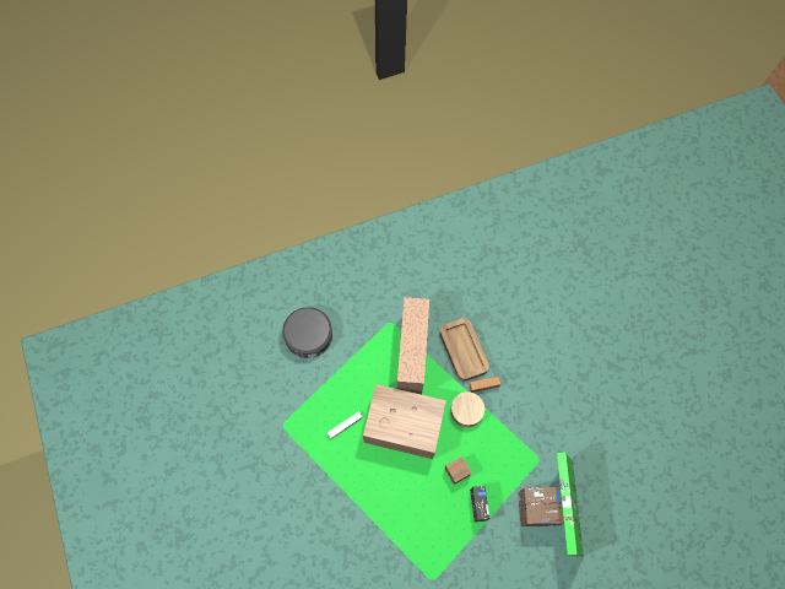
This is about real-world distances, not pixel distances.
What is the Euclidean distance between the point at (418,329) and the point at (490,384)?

160mm.

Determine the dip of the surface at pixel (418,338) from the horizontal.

0°.

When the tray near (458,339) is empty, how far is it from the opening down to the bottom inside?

8mm.

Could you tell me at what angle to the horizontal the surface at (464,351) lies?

1°.

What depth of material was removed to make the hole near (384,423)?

4mm.

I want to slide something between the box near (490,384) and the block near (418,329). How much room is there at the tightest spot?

80mm.

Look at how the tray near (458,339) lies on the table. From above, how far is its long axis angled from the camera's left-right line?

70°.

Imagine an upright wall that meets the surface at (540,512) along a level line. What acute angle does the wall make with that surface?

90°.

